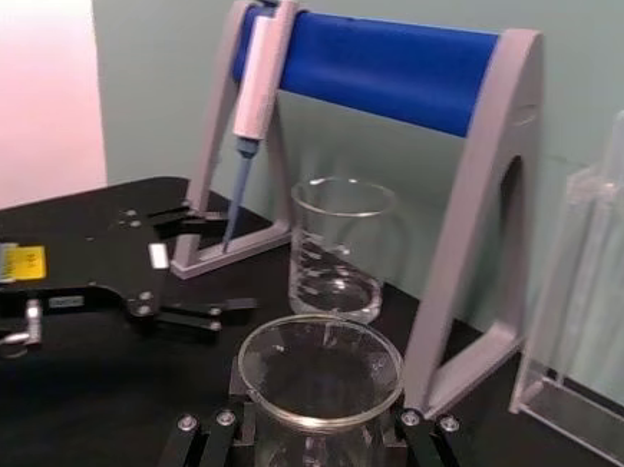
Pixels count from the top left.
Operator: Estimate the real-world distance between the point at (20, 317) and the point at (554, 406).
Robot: The distance separating the point at (20, 317) and the point at (554, 406) is roughly 37.7 cm.
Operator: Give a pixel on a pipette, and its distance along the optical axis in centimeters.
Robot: (260, 83), 47.2 cm
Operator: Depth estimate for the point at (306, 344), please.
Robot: The point at (306, 344) is at a depth of 17.8 cm.
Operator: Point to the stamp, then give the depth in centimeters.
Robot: I don't see a stamp.
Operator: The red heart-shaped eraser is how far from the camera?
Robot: I can't see the red heart-shaped eraser here.
